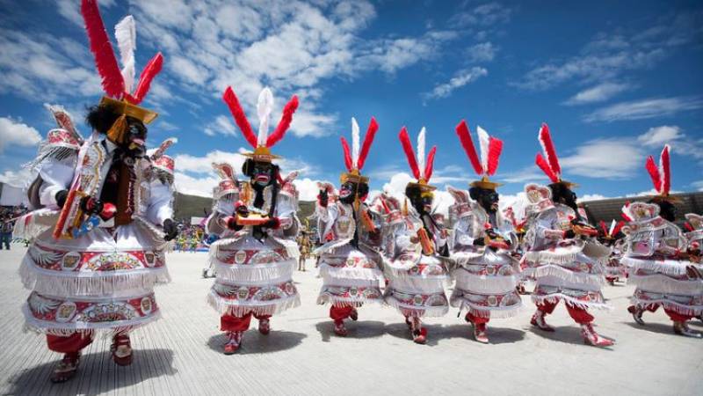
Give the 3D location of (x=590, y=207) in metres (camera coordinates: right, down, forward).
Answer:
(15.00, 0.58, 21.09)

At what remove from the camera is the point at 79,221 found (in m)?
2.64

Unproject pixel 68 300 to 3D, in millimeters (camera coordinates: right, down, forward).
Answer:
(-2260, 819, 2684)

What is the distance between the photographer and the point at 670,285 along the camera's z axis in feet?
18.1

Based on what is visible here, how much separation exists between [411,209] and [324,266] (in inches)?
61.3

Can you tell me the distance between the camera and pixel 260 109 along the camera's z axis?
4.42 m

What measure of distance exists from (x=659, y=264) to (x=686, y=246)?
1.63 feet

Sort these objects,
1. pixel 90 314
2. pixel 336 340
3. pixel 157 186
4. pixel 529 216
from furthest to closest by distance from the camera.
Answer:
pixel 529 216 > pixel 336 340 > pixel 157 186 > pixel 90 314

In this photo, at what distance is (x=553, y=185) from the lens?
539 cm

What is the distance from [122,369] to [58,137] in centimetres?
222

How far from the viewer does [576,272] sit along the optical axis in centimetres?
488

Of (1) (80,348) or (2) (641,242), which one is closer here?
(1) (80,348)

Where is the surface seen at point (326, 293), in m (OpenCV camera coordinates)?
(-0.36, 1.37, 4.83)

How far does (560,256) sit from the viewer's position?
16.1 ft

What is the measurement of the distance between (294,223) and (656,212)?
19.7 feet

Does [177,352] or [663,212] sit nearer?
[177,352]

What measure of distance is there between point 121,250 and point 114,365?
134cm

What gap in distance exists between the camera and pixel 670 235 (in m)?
5.58

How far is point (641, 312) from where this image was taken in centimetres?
605

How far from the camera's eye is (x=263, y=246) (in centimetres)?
402

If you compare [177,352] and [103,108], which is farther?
[177,352]

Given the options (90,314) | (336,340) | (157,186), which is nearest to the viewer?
(90,314)

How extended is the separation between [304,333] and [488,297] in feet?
8.76
